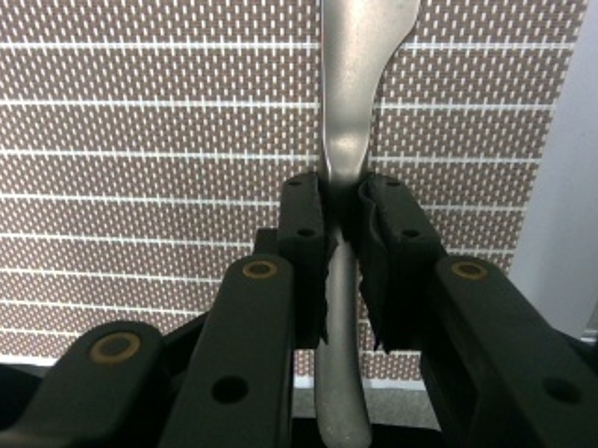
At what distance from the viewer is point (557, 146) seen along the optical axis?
0.094 meters

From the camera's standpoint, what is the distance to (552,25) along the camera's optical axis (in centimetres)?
8.4

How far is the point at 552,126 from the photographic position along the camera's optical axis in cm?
9.3

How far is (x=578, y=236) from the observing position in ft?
0.344

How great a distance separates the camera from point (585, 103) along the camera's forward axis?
0.292ft

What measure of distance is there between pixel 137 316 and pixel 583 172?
13.5cm

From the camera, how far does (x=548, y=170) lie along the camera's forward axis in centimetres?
9.8

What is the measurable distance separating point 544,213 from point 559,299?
3.1cm

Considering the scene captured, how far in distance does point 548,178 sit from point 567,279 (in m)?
0.033

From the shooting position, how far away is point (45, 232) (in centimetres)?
12.2

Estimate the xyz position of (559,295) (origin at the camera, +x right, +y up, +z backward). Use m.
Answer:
(0.077, -0.021, -0.116)

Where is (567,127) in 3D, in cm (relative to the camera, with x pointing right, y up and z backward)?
(6.3, 2.3, -9.2)

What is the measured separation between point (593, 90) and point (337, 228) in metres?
0.065

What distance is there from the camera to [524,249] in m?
0.110

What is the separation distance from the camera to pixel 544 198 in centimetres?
10.1

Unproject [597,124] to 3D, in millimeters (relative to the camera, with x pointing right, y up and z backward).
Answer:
(69, 23, -91)
